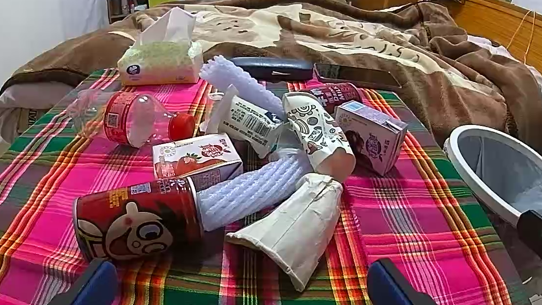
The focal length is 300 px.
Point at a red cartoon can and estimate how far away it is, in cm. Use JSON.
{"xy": [152, 217], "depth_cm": 18.6}
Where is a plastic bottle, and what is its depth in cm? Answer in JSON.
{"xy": [136, 119], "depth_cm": 29.9}
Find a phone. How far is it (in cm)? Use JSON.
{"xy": [365, 77], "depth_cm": 49.9}
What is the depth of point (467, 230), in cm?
22.3
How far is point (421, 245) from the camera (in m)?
0.213
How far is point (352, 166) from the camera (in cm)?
25.6
